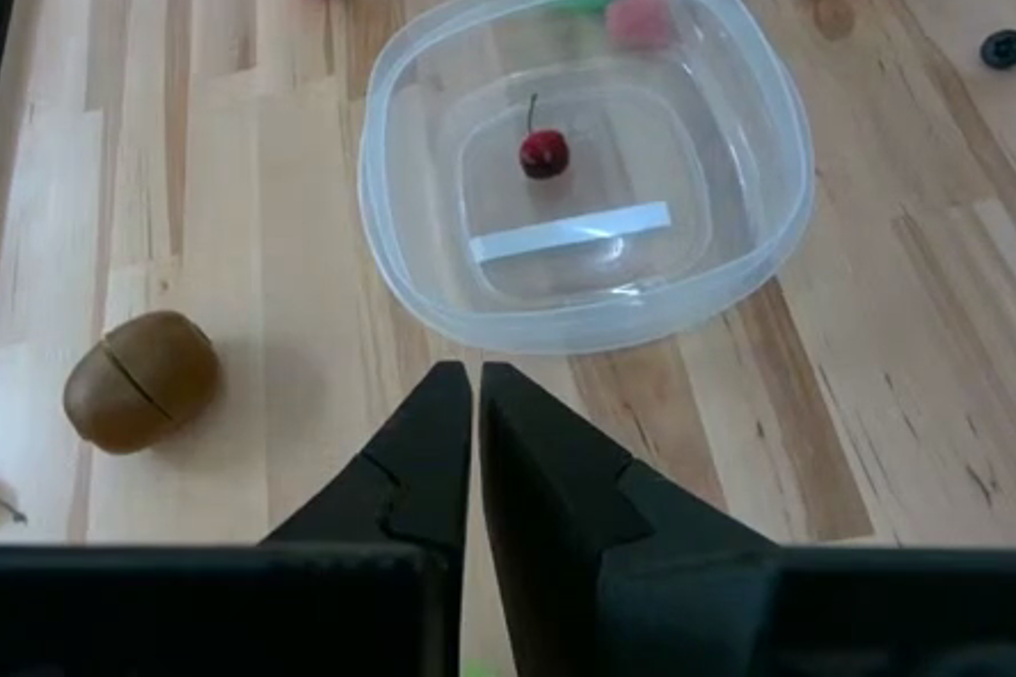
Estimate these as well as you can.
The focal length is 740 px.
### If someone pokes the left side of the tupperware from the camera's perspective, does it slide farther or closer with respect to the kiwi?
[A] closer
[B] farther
[B] farther

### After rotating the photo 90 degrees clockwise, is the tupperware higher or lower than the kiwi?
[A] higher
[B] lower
[B] lower

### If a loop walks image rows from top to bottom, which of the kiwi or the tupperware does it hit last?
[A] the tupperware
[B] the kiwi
[B] the kiwi

